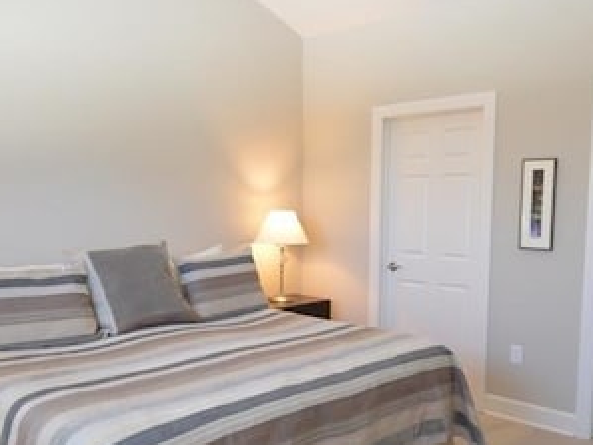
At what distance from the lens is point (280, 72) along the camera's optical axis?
14.5 ft

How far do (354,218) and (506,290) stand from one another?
1193 millimetres

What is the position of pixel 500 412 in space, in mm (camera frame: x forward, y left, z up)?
(3576, -1236, -1154)

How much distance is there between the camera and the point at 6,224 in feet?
10.1

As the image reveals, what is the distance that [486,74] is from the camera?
141 inches

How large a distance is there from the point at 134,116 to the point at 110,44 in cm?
41

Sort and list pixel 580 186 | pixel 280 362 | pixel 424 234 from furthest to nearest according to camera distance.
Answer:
pixel 424 234 > pixel 580 186 > pixel 280 362

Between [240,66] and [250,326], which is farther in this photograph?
[240,66]

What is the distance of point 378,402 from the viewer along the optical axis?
2.27m

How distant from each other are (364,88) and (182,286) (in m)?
1.90

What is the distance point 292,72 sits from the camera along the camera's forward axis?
177 inches

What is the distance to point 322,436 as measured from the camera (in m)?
2.04

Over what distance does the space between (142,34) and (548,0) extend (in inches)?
89.6

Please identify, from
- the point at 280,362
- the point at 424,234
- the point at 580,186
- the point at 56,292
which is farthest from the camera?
the point at 424,234

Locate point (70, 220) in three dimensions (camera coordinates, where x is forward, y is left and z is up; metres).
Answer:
(3.31, 1.23, 0.00)

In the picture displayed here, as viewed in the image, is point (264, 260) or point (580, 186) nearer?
point (580, 186)

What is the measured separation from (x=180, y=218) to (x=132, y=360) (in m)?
1.59

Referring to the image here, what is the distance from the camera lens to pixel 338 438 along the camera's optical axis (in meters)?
2.10

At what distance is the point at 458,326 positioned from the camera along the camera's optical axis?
149 inches

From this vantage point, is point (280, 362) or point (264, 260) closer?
point (280, 362)

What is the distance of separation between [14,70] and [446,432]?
2.69 metres

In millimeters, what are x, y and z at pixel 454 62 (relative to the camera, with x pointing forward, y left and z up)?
(3712, -955, 956)

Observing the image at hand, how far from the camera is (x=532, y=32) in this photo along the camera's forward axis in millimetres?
3393
